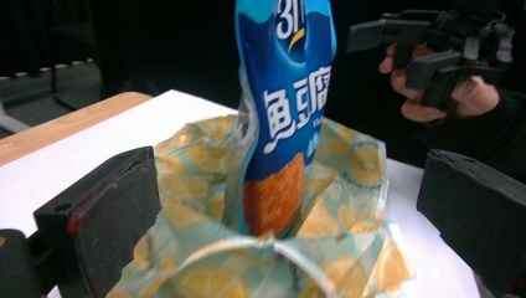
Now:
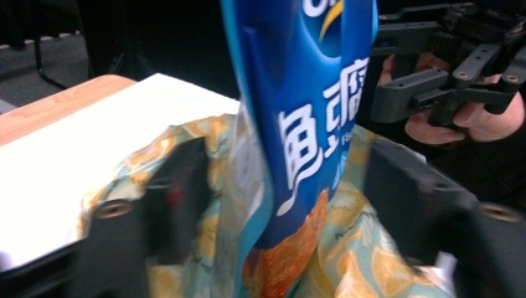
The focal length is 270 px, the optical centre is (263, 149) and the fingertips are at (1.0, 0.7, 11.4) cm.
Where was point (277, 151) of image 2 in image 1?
[262, 112]
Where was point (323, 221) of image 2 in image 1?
[302, 183]
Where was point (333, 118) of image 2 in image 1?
[301, 102]
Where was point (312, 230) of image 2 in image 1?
[291, 180]
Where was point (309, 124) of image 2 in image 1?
[284, 102]
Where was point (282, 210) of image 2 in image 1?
[266, 150]
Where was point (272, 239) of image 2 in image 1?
[261, 171]
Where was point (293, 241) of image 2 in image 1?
[277, 181]
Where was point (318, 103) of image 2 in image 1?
[289, 90]
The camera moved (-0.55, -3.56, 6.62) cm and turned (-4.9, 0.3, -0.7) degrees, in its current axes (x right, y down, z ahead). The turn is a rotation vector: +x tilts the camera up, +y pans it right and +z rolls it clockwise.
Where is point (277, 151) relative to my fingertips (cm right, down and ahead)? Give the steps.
Match in image 1: (262, 112)
Lens distortion: small
Corrected for the turn = (262, 112) rotated by (4.9, -0.3, 0.7) degrees = (261, 88)
Shift in y = 88 − 151 = -63 px
Pixels from centre = 88 − 149 = -61 px
Depth = (focal length × move down − pixels from centre × move ahead) ÷ shift = (270 × (-3.56) − (-61) × 6.62) ÷ (-63) = (-961.2 − (-403.82)) ÷ (-63) = -557.38 ÷ (-63) = 8.8 cm
Right of the camera = (x − centre x) × depth ÷ focal length = (277 − 263) × 8.8 ÷ 270 = 0.5 cm
Down from the camera = (y − centre y) × depth ÷ focal length = (151 − 149) × 8.8 ÷ 270 = 0.1 cm
Offset = (right, down, depth) − fingertips = (0.5, 0.1, 8.8) − (1.0, 0.7, 11.4) = (-0.5, -0.6, -2.6) cm
Is that point where the fingertips would close? maybe
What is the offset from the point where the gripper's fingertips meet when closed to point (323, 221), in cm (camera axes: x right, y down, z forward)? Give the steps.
Match in image 1: (302, 183)
Lens distortion: small
Corrected for the turn = (302, 183) rotated by (4.9, -0.3, 0.7) degrees = (300, 160)
Shift in y = 160 − 221 = -61 px
Pixels from centre = 160 − 149 = 11 px
Depth = (focal length × move down − pixels from centre × move ahead) ÷ shift = (270 × (-3.56) − 11 × 6.62) ÷ (-61) = (-961.2 − 72.82) ÷ (-61) = -1034.02 ÷ (-61) = 17.0 cm
Right of the camera = (x − centre x) × depth ÷ focal length = (323 − 263) × 17.0 ÷ 270 = 3.8 cm
Down from the camera = (y − centre y) × depth ÷ focal length = (221 − 149) × 17.0 ÷ 270 = 4.5 cm
Offset = (right, down, depth) − fingertips = (3.8, 4.5, 17.0) − (1.0, 0.7, 11.4) = (2.8, 3.8, 5.6) cm
Is that point where the fingertips would close? no
